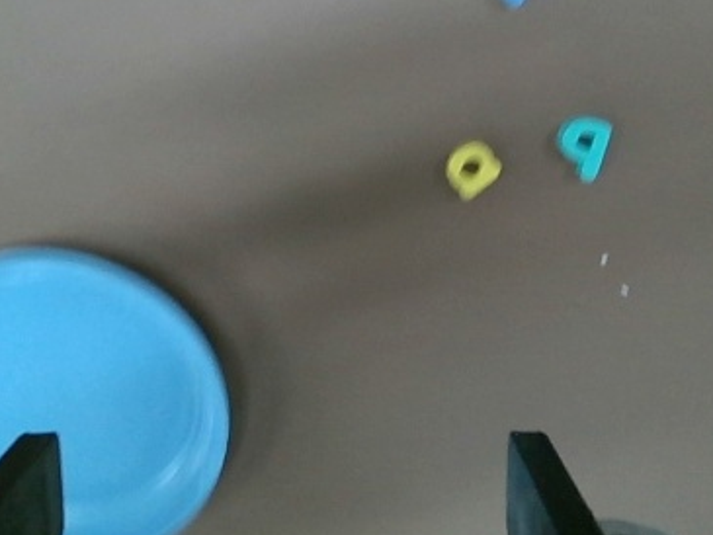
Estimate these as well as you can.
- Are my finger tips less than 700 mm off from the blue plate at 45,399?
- Yes.
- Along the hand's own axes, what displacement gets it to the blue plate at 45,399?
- Left: 155 mm; down: 96 mm; forward: 259 mm.
